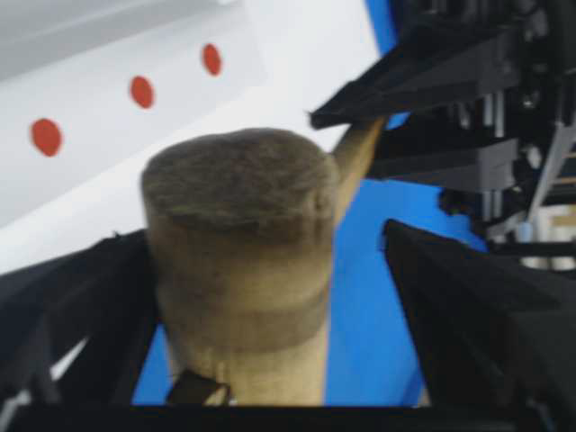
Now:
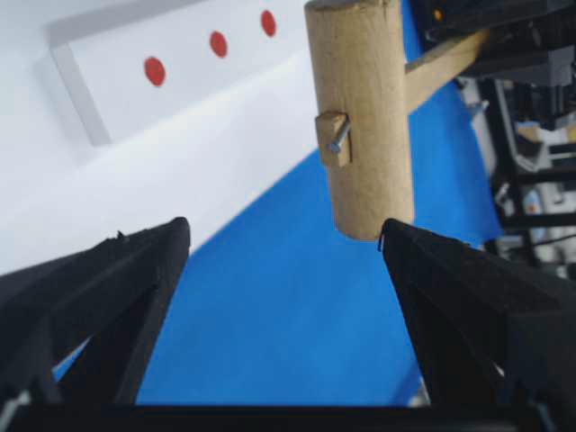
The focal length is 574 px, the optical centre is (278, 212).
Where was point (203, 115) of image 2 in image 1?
[126, 178]
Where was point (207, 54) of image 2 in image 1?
[126, 106]
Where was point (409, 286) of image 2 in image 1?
on the gripper
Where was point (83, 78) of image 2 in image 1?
out of view
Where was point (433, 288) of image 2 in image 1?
on the gripper
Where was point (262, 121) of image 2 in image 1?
hidden
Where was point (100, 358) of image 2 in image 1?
on the gripper
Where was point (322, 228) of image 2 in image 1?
hidden
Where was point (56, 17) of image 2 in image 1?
out of view
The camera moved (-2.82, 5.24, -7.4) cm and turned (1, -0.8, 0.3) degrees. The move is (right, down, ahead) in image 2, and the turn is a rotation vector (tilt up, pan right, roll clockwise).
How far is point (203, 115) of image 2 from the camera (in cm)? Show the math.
Same point in image 1: (126, 178)
Lens distortion: small
Corrected for the turn = (126, 178) rotated by (-1, 0.8, -0.3) degrees = (135, 189)
Disparity in y = 189 − 115 = 74 px
Pixels from centre = 189 − 212 = -23 px
Depth = (focal length × move down − pixels from centre × move ahead) / disparity = (574 × 5.24 − (-23) × (-7.4)) / 74 = (3007.76 − 170.2) / 74 = 2837.56 / 74 = 38.3 cm
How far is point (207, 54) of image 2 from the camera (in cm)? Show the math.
Same point in image 1: (126, 106)
Lens distortion: small
Corrected for the turn = (126, 106) rotated by (-1, 0.8, -0.3) degrees = (134, 117)
Disparity in x = 134 − 207 = -73 px
Pixels from centre = 134 − 278 = -144 px
Depth = (focal length × move right − pixels from centre × move ahead) / disparity = (574 × (-2.82) − (-144) × (-7.4)) / (-73) = (-1618.68 − 1065.6) / (-73) = -2684.28 / (-73) = 36.8 cm
